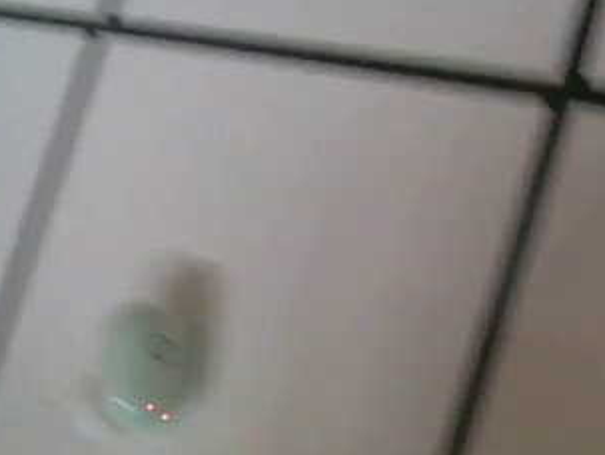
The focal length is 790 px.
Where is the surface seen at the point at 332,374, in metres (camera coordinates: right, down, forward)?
(0.005, 0.023, 0.125)

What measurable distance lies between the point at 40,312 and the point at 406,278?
3.11 inches

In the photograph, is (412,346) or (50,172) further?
(50,172)

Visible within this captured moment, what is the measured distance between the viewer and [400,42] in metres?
0.13

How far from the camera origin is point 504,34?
124 millimetres

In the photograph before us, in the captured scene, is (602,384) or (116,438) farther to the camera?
(116,438)

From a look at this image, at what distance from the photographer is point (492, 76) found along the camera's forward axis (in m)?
0.12

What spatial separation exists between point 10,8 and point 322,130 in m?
0.09

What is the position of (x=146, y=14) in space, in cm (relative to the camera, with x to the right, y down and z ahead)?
(-3.1, -4.3, 16.5)

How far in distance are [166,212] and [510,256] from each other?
67mm

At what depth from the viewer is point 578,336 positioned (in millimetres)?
107

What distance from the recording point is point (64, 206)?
6.46 inches

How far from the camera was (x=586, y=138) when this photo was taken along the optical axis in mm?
113

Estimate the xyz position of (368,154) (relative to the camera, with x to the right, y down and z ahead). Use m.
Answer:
(0.011, -0.012, 0.131)

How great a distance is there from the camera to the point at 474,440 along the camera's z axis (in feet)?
0.36

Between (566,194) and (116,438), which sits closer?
(566,194)

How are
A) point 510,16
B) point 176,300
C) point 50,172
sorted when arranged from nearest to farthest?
1. point 510,16
2. point 176,300
3. point 50,172

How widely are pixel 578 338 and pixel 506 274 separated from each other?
1.4cm

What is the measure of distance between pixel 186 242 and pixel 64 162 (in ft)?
0.13

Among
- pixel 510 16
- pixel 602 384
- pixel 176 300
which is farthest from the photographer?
pixel 176 300

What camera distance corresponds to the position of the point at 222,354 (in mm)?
136

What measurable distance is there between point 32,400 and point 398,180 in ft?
0.28

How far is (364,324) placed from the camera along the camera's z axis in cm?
12.4
